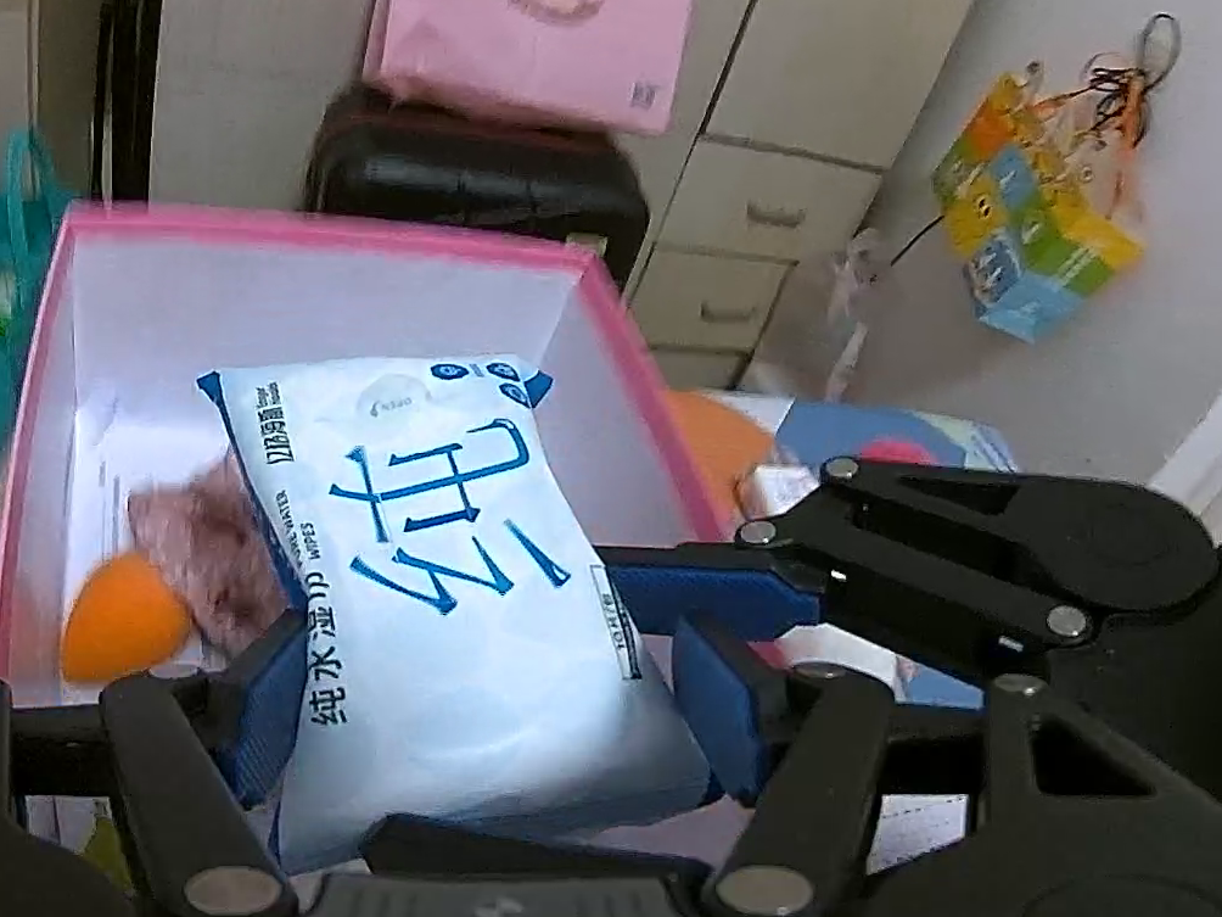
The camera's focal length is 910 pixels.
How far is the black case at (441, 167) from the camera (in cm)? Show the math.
Physical span ≈ 36.6 cm
Edge pixels: (315, 136), (649, 220)
Span in pixels = √((649 - 315)² + (220 - 136)²) = 344 px
Depth = focal length · physical span / span in pixels = 910 · 36.6 / 344 = 96.8 cm
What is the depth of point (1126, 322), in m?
0.833
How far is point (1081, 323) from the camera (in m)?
0.901
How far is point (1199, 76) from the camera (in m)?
0.719
